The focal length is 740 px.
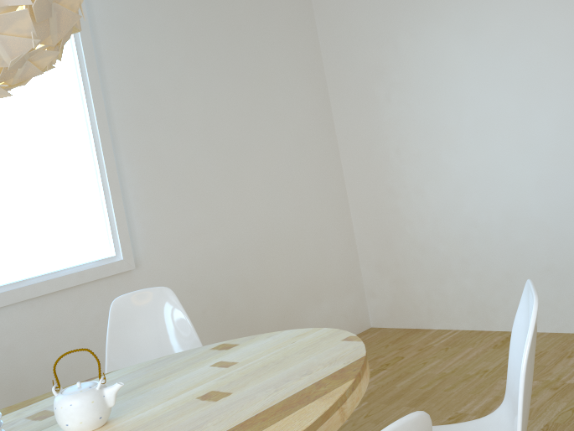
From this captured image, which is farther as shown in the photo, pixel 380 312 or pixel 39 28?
pixel 380 312

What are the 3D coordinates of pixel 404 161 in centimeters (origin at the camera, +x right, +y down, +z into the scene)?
(79, -37, 497)

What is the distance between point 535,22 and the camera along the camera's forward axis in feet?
13.7

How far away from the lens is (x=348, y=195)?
537 centimetres

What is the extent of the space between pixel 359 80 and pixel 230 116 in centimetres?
103

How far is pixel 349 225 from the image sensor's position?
5363 mm

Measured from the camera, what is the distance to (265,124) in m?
4.83

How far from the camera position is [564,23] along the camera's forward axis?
4.06 metres

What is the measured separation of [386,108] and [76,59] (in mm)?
2099

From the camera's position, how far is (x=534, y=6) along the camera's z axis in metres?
4.16

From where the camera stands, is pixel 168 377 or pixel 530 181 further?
pixel 530 181

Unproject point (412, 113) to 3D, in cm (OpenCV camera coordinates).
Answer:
(83, -67, 486)

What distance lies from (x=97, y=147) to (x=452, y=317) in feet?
8.39

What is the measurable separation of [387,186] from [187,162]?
149cm

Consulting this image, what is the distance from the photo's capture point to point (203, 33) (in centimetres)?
451

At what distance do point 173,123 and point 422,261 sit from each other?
6.34ft

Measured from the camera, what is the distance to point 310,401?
1893 millimetres

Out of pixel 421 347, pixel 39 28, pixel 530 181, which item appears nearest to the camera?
pixel 39 28

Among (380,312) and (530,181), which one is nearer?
(530,181)

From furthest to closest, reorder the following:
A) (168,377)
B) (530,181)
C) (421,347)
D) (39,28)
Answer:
(421,347) > (530,181) > (168,377) > (39,28)

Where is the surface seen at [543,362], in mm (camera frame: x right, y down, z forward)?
(1380, 790, 3992)

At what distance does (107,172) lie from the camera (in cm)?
391

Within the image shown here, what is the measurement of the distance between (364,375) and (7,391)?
2094mm
